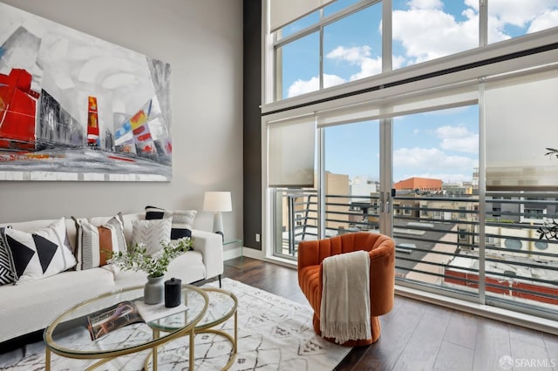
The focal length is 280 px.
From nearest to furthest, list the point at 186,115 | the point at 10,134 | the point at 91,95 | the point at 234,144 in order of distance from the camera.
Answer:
1. the point at 10,134
2. the point at 91,95
3. the point at 186,115
4. the point at 234,144

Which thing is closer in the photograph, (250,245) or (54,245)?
(54,245)

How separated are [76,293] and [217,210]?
5.75 feet

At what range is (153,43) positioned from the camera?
3359 mm

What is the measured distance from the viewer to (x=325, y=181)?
12.2ft

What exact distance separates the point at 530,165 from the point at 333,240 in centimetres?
171

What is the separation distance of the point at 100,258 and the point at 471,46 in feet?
12.7

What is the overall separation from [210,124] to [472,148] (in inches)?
123

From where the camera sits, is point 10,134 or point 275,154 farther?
point 275,154

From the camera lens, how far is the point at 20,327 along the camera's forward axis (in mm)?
1813

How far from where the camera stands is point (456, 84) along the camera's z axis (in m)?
2.60

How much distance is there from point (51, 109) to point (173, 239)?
1636 millimetres

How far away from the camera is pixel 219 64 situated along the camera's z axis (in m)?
4.10

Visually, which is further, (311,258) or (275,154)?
(275,154)

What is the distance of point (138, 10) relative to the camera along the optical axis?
127 inches

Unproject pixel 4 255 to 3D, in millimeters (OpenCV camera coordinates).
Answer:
(-1913, 490, 1967)

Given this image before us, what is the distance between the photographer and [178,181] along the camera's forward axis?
3.61m

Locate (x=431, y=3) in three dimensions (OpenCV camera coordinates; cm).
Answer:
(157, -188, 291)

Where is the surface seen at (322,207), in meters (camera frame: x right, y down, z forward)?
(0.57, 0.29, 3.70)

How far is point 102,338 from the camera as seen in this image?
56.5 inches

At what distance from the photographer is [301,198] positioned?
407 cm

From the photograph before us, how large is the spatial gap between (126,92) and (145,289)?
2.33 metres

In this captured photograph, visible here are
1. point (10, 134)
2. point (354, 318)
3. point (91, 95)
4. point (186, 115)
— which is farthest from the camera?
point (186, 115)
